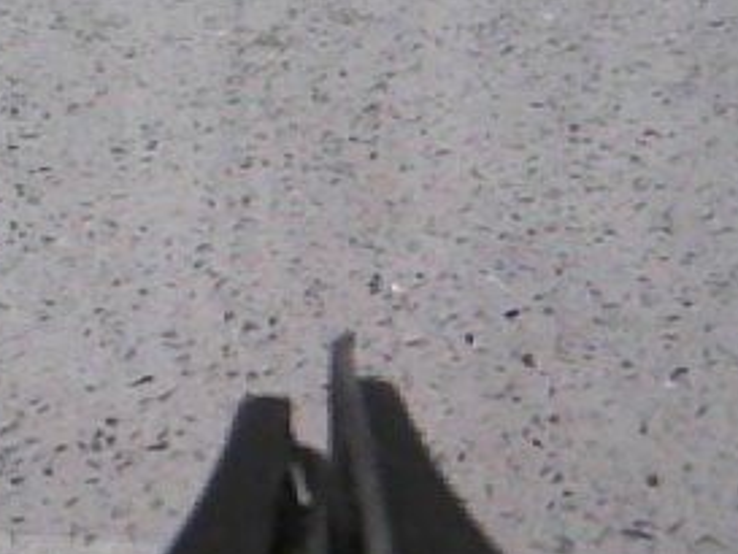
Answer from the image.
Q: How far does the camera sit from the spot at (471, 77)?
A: 29.3 centimeters
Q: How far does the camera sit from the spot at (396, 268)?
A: 23.9 centimeters
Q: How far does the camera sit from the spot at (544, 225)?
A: 25.1 centimeters
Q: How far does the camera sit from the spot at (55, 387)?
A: 21.2 centimeters
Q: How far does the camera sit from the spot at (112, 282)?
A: 23.3 centimeters
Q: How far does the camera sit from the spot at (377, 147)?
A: 26.9 centimeters
